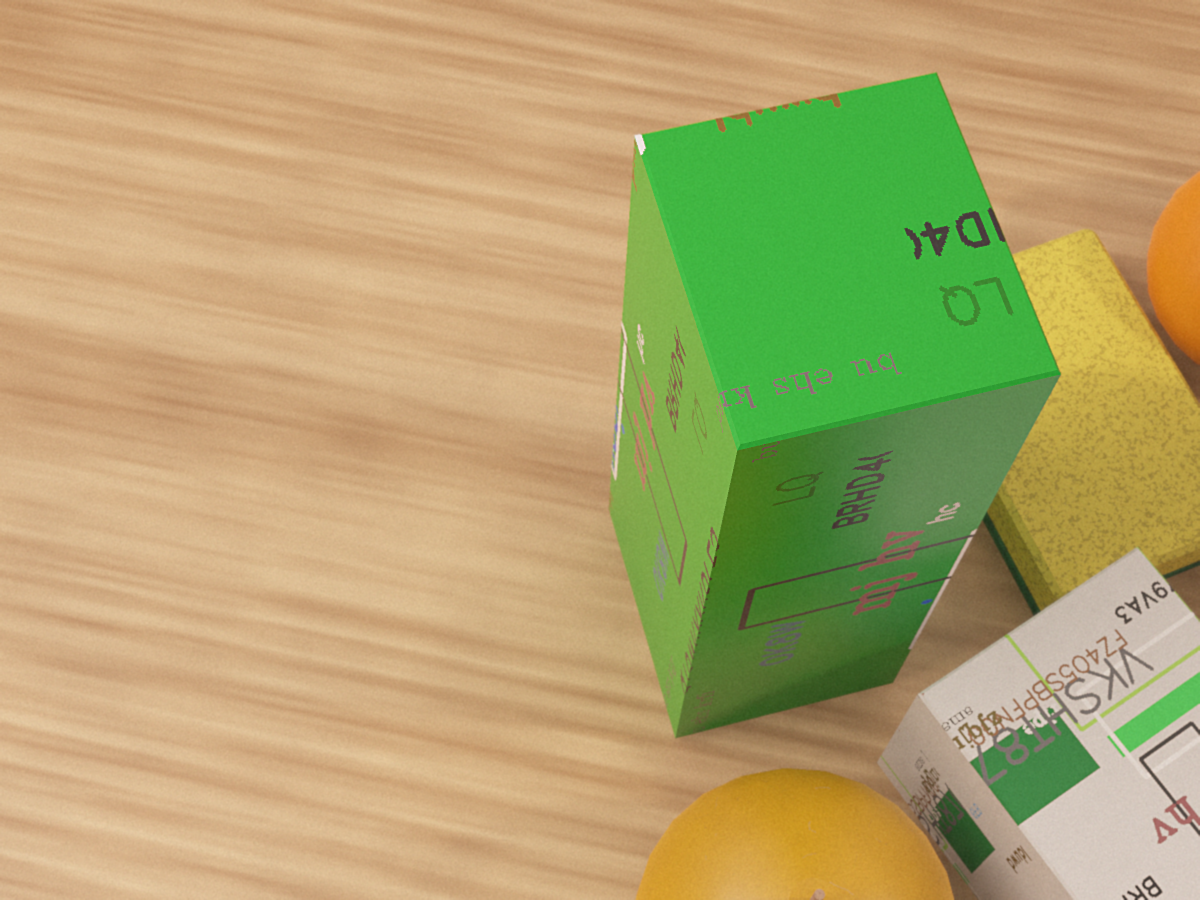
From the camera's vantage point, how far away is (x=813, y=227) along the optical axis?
14.92 inches

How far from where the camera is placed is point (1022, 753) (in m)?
0.472

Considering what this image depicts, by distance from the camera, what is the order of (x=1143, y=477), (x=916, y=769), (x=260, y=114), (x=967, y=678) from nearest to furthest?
(x=967, y=678), (x=916, y=769), (x=1143, y=477), (x=260, y=114)

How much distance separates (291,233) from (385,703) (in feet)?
0.536

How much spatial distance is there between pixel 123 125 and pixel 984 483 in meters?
0.345

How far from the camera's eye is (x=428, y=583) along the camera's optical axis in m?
0.560

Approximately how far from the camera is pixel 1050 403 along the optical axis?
1.844ft

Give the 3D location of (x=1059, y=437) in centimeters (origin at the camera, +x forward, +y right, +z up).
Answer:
(55.7, 13.7, 0.4)

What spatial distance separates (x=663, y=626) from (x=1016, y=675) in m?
0.096

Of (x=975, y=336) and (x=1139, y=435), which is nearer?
(x=975, y=336)

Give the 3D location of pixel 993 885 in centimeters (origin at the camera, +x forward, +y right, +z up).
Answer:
(50.5, 10.7, -11.8)

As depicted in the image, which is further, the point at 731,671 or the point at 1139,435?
the point at 1139,435

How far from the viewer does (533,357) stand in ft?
1.944

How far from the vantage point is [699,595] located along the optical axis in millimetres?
441

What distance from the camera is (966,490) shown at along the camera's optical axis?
16.29 inches

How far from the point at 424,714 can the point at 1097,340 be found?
0.234 m

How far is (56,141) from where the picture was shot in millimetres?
622
